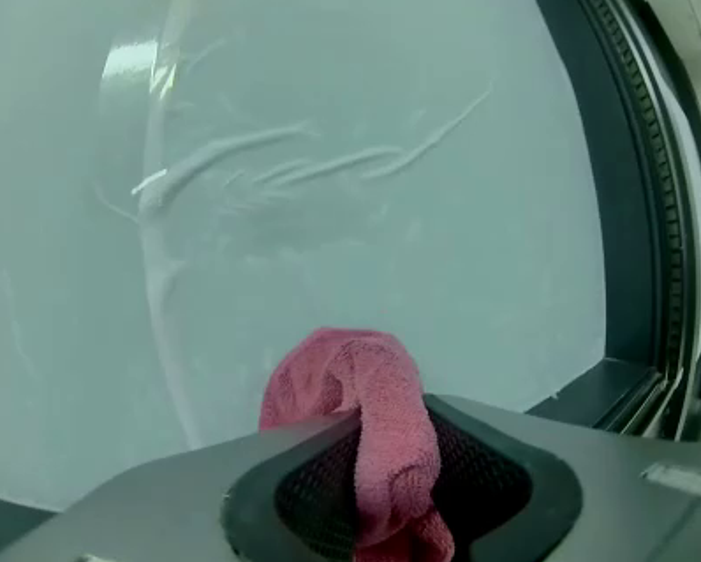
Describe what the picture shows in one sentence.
A dark gripper holds a pink cloth in front of a large pale, creased surface with a dark frame along its right side.
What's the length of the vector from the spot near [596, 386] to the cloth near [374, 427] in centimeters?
24.6 cm.
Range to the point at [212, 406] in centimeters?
12.4 cm.
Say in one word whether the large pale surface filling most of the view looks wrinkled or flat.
Wrinkled
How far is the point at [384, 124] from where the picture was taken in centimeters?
14.3 cm.
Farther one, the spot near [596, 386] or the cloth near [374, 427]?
The spot near [596, 386].
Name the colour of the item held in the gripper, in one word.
Pink
